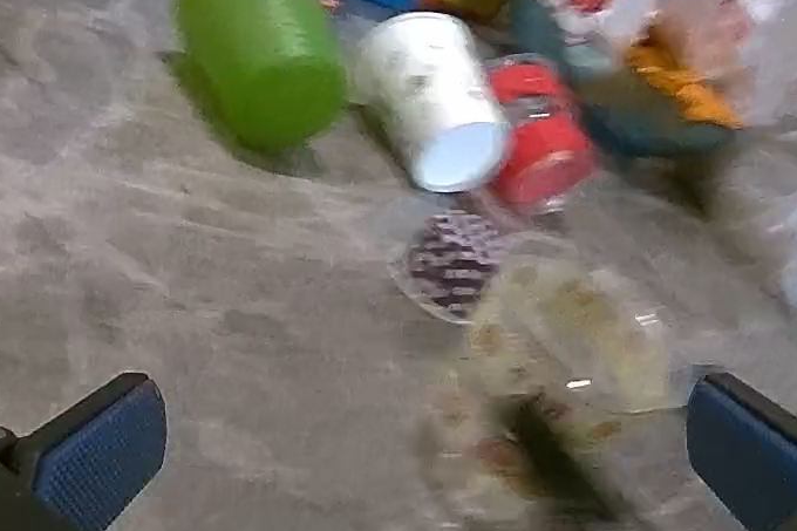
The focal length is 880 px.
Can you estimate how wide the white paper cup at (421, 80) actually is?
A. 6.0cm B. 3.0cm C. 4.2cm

A

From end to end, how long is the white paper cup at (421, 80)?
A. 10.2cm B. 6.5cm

A

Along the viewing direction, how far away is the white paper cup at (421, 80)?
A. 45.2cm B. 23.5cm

A

